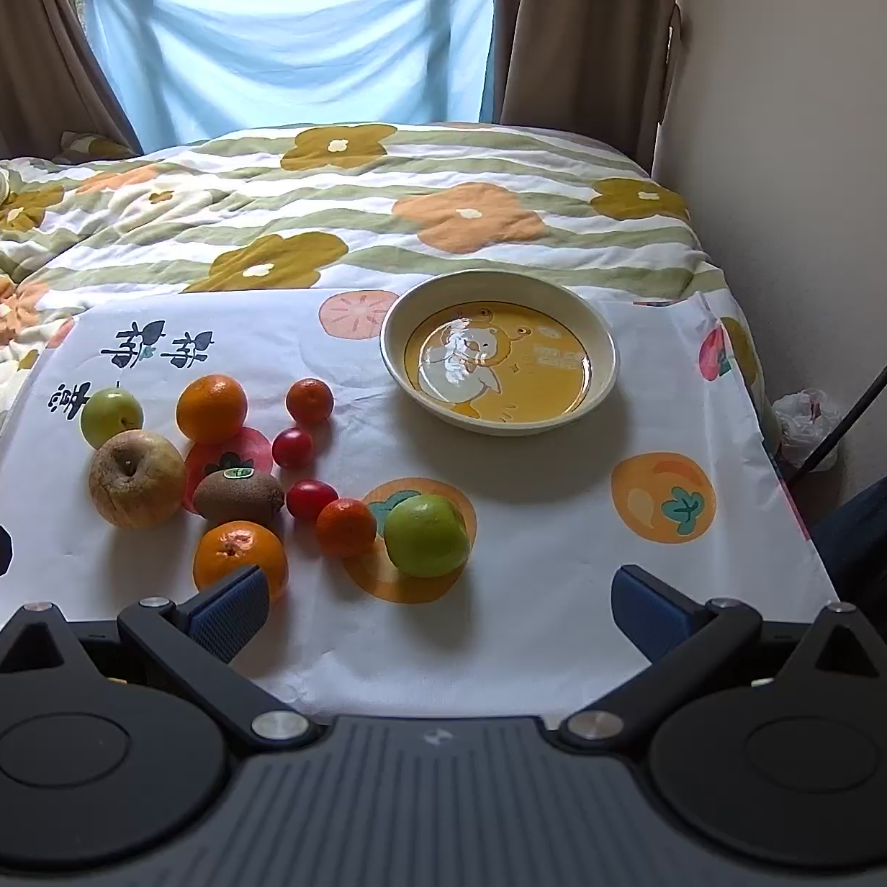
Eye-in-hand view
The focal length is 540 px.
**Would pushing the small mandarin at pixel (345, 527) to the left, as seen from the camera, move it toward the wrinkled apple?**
yes

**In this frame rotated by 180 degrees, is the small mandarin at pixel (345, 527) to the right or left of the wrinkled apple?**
left

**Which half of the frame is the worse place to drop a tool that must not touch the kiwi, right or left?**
left

